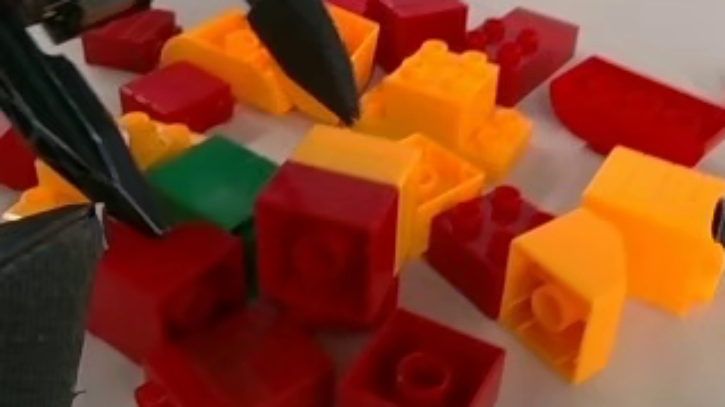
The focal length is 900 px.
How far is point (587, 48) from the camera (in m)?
0.405
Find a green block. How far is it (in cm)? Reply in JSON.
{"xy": [217, 178], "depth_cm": 25.0}
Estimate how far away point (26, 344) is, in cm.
8.0
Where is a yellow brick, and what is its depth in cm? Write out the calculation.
Position in the image: (655, 201)
Opposite edges: (632, 296), (676, 164)
Span in the image = √((676 − 632)² + (296 − 164)²) = 139 px
Real span ≈ 4.1 cm
Depth = focal length × real span / span in the image = 900 × 4.1 / 139 = 26.5 cm
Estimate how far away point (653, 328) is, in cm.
24.8
